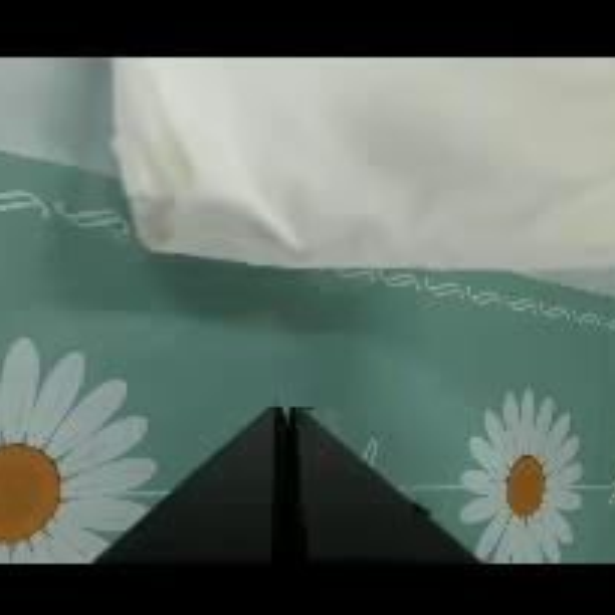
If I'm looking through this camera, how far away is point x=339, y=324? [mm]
370 mm or so.
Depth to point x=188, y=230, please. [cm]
Approximately 32.3 cm.
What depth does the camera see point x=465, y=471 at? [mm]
I'd estimate 417 mm.
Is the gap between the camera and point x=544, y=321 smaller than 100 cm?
yes
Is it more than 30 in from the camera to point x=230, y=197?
no
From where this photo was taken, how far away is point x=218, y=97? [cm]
Somewhere near 33.3 cm.
